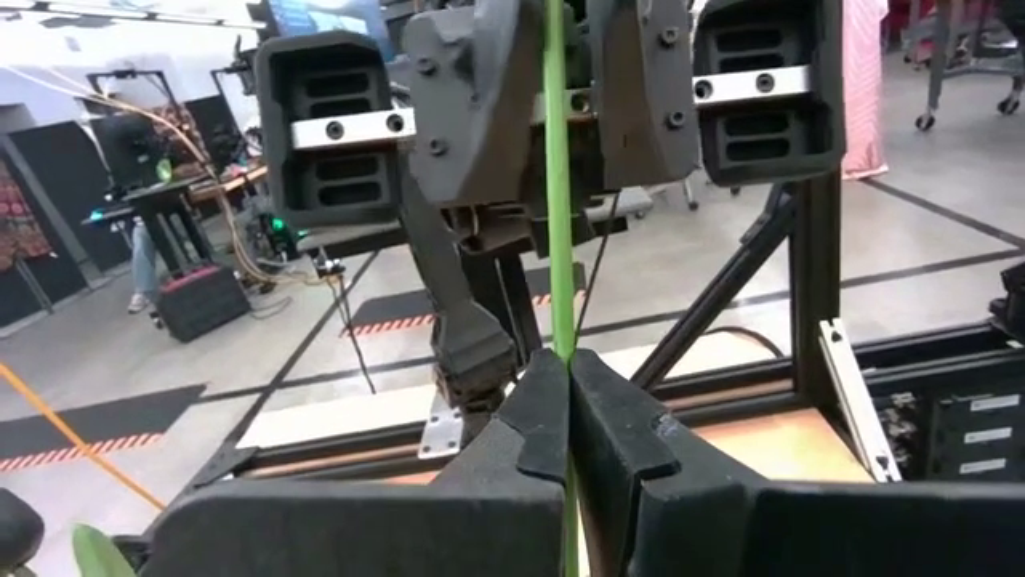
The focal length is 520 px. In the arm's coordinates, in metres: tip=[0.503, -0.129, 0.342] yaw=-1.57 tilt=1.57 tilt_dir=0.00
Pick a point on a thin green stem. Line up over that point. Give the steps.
Thin green stem: pixel (559, 193)
Spot straight below the gripper: (564, 384)
Error right in the image ≈ 0.007 m
Error up in the image ≈ 0.019 m
Image right, in the arm's axes = (cos(yaw), sin(yaw)) = (cos(-1.57), sin(-1.57)) = (0.001, -1.000)
Image up, in the arm's axes = (-sin(yaw), cos(yaw)) = (1.000, 0.001)
Move = error right × image right + error up × image up = 0.007 × (0.001, -1.000) + 0.019 × (1.000, 0.001) = (0.019, -0.007) m
Target = tip + move = (0.503, -0.129) + (0.019, -0.007) = (0.522, -0.136) m
Length of the move = √(0.019² + (-0.007)²) = 0.02025 m
Lined up already (within 0.02 m)? 0.02025 ≥ 0.02, so no
